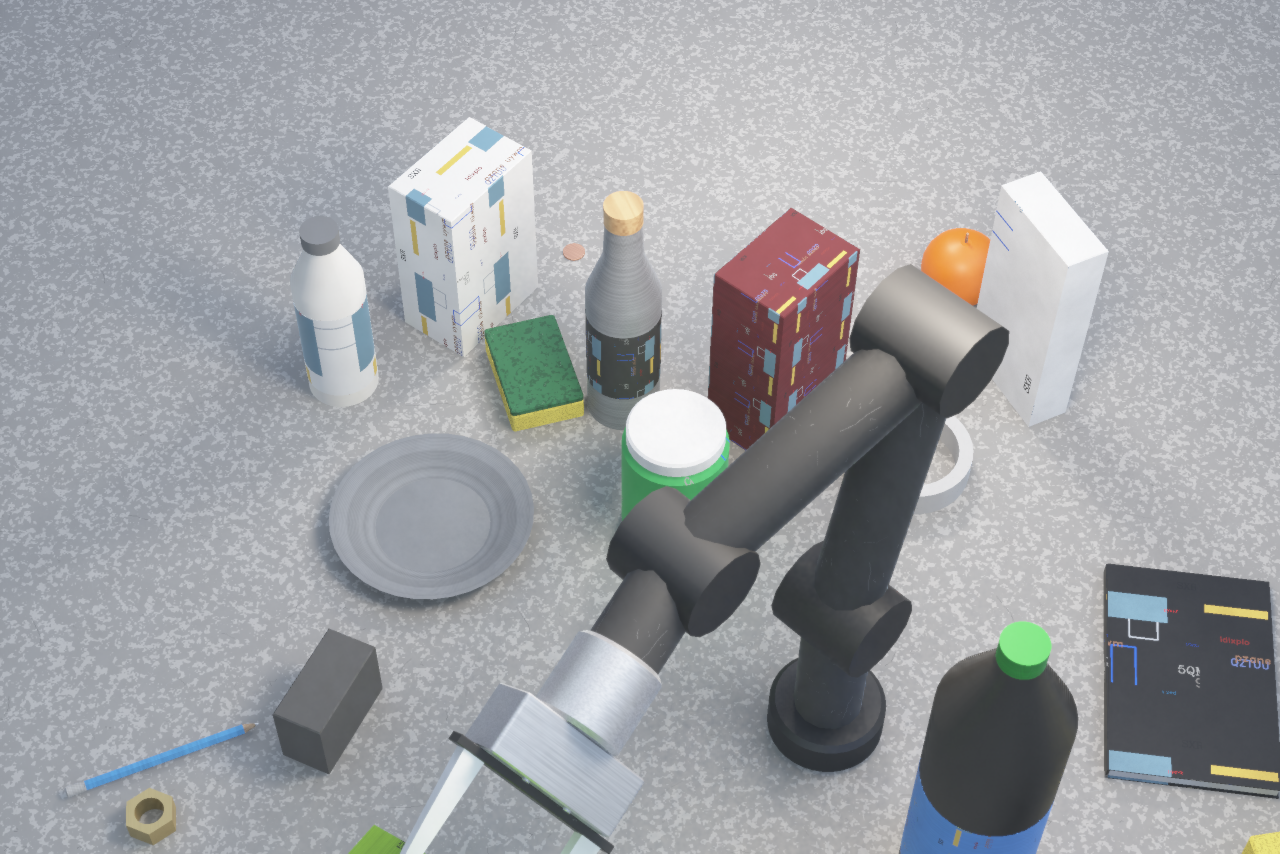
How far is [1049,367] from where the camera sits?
1.632 metres

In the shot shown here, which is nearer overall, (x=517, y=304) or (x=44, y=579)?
(x=44, y=579)

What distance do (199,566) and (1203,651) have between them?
769 millimetres

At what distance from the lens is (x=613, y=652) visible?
4.004ft

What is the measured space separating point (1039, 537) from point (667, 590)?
48.4 centimetres

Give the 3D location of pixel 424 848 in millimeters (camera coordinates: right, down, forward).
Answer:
(-125, 244, 1188)

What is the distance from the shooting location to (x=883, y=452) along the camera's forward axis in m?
1.263

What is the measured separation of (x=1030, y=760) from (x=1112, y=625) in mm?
357

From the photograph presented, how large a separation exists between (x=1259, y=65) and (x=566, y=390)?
0.779 m

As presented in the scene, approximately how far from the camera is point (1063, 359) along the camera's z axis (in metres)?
1.633

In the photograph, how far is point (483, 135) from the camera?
1.662 metres

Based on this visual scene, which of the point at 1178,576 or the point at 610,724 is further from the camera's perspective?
the point at 1178,576

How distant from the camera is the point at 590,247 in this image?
181.1 centimetres

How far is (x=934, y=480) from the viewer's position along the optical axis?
165.4 centimetres

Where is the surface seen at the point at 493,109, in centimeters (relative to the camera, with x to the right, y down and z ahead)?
(-13.7, -29.6, 191.9)

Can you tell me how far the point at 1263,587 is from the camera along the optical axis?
157.6 cm

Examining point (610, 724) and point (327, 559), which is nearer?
point (610, 724)
